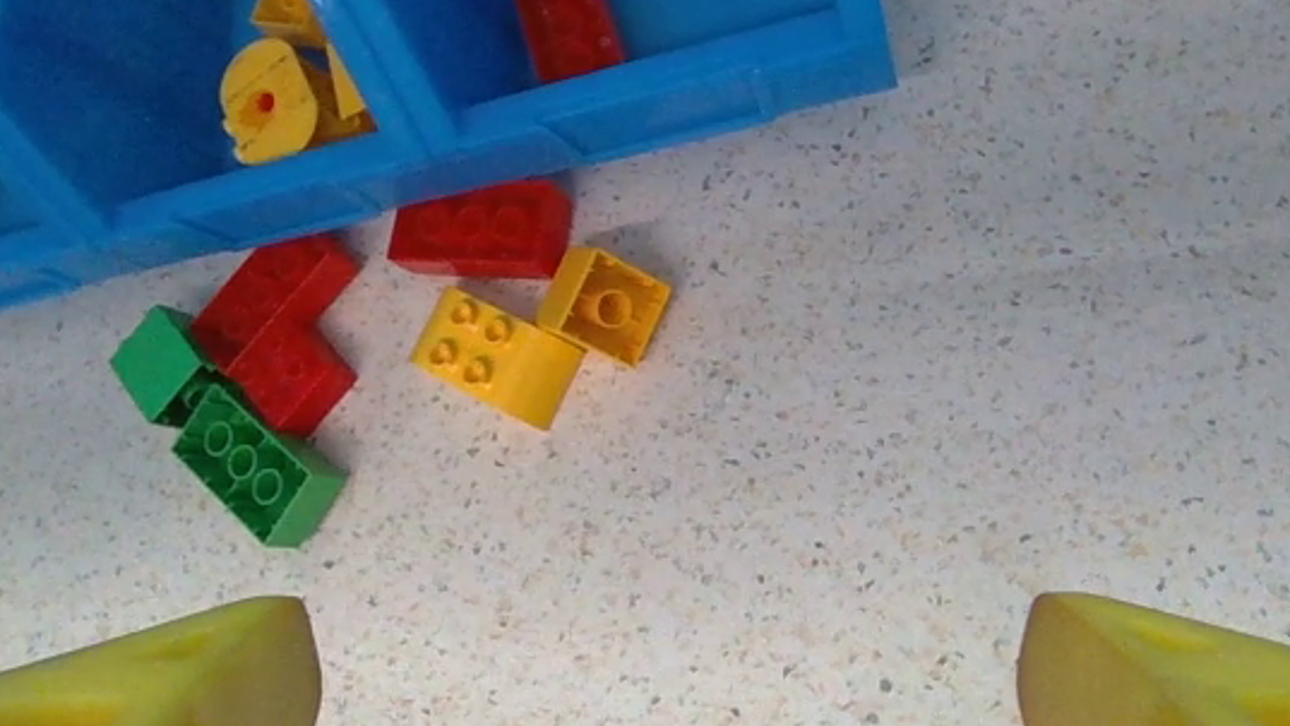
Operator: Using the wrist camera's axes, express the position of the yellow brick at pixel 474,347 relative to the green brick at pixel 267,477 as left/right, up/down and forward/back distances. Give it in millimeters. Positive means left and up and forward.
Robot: -80, +49, -17
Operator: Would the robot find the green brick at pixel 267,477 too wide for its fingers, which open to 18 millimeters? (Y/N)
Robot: Y
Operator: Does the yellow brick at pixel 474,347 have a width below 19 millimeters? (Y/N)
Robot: N
